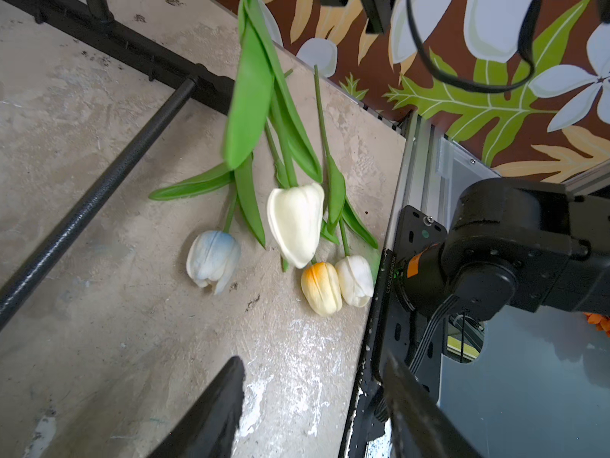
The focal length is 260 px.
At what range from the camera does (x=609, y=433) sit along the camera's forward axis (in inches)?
11.98

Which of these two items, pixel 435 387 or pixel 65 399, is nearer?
pixel 65 399

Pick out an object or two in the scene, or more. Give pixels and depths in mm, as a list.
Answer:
- white tulip [296,221]: 151 mm

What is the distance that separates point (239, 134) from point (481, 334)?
337 millimetres

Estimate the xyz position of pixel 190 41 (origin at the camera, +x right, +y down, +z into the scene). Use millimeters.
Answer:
(-141, -217, 321)

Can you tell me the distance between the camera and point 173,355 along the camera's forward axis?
19.3 centimetres

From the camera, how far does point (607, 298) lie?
14.3 centimetres

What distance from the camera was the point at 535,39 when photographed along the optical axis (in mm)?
311

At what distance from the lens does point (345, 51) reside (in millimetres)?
419

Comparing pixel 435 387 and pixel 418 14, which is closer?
pixel 435 387

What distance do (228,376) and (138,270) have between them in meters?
0.162

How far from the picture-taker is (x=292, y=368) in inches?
8.53

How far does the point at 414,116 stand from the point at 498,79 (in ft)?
0.406

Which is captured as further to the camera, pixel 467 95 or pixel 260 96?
pixel 467 95

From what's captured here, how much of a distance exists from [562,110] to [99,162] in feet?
1.893

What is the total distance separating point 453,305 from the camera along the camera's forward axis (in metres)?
0.192

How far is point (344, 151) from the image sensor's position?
34.5cm

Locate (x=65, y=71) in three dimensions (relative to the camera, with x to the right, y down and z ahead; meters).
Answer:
(-0.224, -0.139, 0.250)
